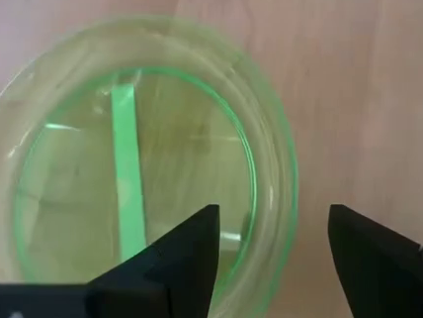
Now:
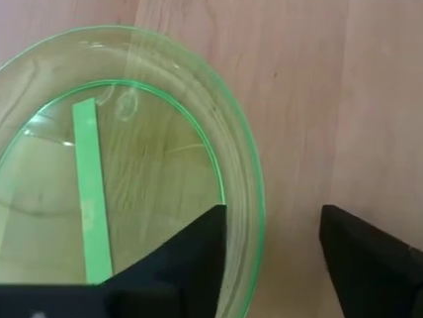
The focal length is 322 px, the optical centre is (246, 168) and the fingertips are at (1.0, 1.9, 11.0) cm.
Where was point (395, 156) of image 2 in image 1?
[412, 153]
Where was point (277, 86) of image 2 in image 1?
[309, 82]
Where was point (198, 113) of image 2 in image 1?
[234, 102]
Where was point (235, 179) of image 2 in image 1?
[269, 168]
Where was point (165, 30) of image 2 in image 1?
[205, 24]
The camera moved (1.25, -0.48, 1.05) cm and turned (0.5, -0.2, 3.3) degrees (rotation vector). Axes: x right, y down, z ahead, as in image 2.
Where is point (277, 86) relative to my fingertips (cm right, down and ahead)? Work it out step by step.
Same point in image 1: (309, 82)
Lens distortion: small
Corrected for the turn = (309, 82) rotated by (-0.5, 0.2, -3.3) degrees = (305, 81)
Disparity in x = 305 - 277 = 28 px
Pixels from centre = 305 - 246 = 59 px
Depth = (focal length * move right - pixels from centre * move ahead) / disparity = (322 * 1.25 - 59 * 1.05) / 28 = (402.5 - 61.95) / 28 = 340.55 / 28 = 12.2 cm
Right of the camera = (x - centre x) * depth / focal length = (277 - 246) * 12.2 / 322 = 1.2 cm
Down from the camera = (y - centre y) * depth / focal length = (86 - 168) * 12.2 / 322 = -3.1 cm
Offset = (right, down, depth) - fingertips = (1.2, -3.1, 12.2) - (1.0, 1.9, 11.0) = (0.2, -5.0, 1.2) cm
Between the fingers? no
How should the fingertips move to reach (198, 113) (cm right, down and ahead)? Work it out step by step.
Same point in image 1: (234, 102)
Lens distortion: small
Corrected for the turn = (234, 102) rotated by (-0.5, 0.2, -3.3) degrees = (231, 106)
Disparity in x = 231 - 198 = 33 px
Pixels from centre = 231 - 246 = -15 px
Depth = (focal length * move right - pixels from centre * move ahead) / disparity = (322 * 1.25 - (-15) * 1.05) / 33 = (402.5 - (-15.75)) / 33 = 418.25 / 33 = 12.7 cm
Right of the camera = (x - centre x) * depth / focal length = (198 - 246) * 12.7 / 322 = -1.9 cm
Down from the camera = (y - centre y) * depth / focal length = (113 - 168) * 12.7 / 322 = -2.2 cm
Offset = (right, down, depth) - fingertips = (-1.9, -2.2, 12.7) - (1.0, 1.9, 11.0) = (-2.9, -4.1, 1.7) cm
Between the fingers? no
